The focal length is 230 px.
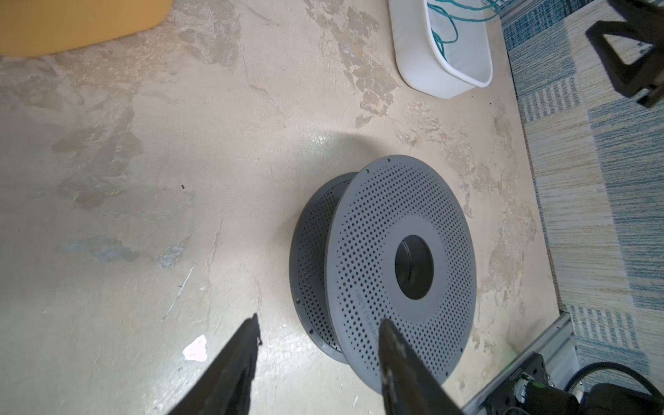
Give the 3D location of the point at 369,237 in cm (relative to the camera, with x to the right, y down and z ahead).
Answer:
(4.1, 2.8, 19.0)

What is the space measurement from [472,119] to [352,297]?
0.448m

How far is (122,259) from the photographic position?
0.164m

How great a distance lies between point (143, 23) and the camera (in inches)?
6.95

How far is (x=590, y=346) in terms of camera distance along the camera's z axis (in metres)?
0.532

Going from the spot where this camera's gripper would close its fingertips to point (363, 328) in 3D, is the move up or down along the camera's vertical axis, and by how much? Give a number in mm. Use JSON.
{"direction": "down", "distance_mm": 39}

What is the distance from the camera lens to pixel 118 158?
0.171 metres

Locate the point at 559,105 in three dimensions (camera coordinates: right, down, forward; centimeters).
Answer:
(58.2, -21.4, 56.0)

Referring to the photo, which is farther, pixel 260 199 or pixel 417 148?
pixel 417 148

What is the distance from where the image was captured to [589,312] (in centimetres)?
53.0

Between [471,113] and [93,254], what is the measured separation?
57.4 centimetres

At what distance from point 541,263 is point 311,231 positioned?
591mm

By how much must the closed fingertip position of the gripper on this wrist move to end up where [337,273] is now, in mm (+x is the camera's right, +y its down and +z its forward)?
(14, -1, 76)

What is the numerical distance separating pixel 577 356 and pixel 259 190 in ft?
2.635

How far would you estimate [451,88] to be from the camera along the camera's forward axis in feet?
1.144

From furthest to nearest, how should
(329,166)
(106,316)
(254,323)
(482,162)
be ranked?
(482,162) > (329,166) > (106,316) > (254,323)

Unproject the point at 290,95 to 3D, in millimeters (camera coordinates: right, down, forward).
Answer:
(-31, -106, 252)

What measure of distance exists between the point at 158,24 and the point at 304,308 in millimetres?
263

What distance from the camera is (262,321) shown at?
0.672 ft

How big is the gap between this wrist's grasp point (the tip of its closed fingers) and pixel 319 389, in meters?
0.173

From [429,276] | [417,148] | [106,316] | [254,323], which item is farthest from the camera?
[417,148]

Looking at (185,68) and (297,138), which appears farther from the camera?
(297,138)

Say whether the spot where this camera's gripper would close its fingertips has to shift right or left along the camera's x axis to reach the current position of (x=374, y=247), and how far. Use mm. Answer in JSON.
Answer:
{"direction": "right", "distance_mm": 46}

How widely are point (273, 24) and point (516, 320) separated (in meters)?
0.592

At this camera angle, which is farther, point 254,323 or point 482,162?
point 482,162

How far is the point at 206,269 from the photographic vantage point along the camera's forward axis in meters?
0.189

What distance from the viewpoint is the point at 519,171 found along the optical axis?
1.743 ft
